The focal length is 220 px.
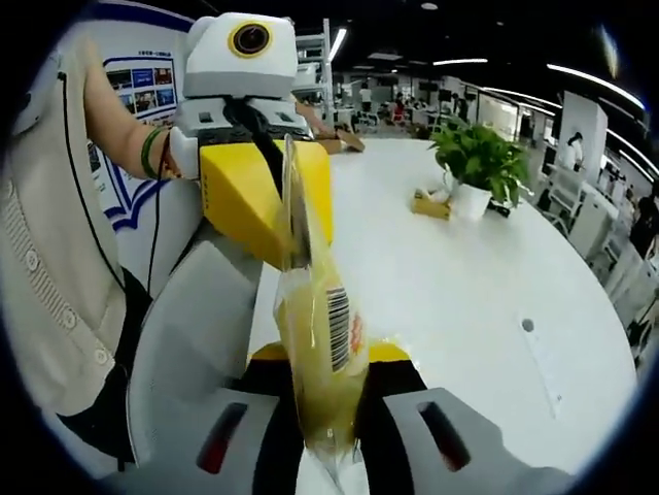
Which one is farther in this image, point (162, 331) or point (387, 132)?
point (387, 132)

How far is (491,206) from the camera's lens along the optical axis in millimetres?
686

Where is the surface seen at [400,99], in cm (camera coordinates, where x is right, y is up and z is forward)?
(182.3, 382.8, 462.6)

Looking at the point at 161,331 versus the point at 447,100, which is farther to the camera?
the point at 447,100

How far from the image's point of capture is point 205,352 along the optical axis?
300 millimetres

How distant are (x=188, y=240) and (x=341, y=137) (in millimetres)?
1754

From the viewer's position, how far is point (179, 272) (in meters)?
0.314

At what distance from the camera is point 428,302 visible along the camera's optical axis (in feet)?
1.360

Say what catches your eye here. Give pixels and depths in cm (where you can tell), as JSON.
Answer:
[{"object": "white bench", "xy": [484, 277], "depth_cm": 44.5}, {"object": "clear plastic bag", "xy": [321, 340]}, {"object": "potted plant", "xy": [472, 165], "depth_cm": 47.5}]

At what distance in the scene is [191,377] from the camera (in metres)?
0.253

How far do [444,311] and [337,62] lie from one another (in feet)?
20.214

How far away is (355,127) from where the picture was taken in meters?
4.902

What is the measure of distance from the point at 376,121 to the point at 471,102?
2.726 metres

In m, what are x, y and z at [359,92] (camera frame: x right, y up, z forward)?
(0.754, 3.984, 4.669)

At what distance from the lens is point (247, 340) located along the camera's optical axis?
15.33 inches

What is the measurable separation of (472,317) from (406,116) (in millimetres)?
5942

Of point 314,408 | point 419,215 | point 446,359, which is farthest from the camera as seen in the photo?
point 419,215

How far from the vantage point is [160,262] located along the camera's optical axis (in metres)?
1.408
